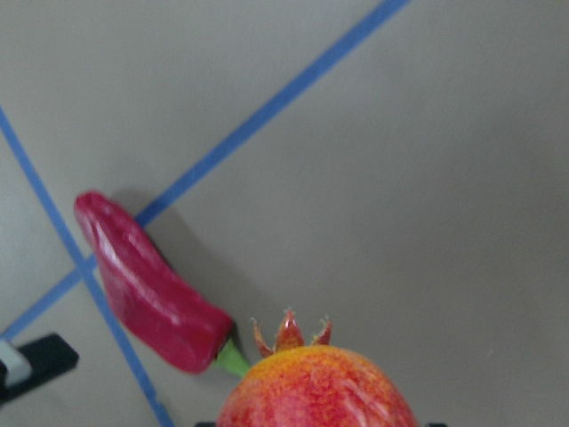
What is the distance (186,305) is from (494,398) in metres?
0.174

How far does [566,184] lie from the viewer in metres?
0.199

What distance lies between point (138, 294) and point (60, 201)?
109mm

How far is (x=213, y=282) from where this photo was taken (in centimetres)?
26.0

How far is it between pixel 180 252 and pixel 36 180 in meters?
0.133

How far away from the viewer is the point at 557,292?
202 mm

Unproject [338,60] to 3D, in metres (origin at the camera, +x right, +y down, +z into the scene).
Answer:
(0.031, -0.086, 0.234)

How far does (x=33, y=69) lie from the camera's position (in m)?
0.305

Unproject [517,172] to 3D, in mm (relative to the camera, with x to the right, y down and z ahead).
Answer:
(117, -20, 206)

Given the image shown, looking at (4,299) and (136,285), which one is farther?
(4,299)

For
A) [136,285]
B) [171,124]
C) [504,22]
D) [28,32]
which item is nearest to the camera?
[504,22]

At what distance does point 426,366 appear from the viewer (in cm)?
22.2

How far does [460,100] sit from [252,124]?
117mm

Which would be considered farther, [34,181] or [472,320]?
[34,181]

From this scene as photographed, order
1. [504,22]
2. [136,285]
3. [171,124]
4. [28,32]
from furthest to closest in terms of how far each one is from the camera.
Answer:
[28,32]
[171,124]
[136,285]
[504,22]

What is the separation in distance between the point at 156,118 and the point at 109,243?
8.6cm

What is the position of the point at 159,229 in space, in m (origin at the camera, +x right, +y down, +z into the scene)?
(-0.083, 0.011, 0.272)

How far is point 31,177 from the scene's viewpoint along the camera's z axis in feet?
1.009

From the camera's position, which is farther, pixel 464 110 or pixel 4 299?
pixel 4 299

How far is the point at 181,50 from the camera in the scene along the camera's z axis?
265 mm

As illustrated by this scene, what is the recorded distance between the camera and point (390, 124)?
0.225 meters

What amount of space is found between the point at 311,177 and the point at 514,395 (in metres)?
0.156

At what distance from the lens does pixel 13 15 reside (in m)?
0.311
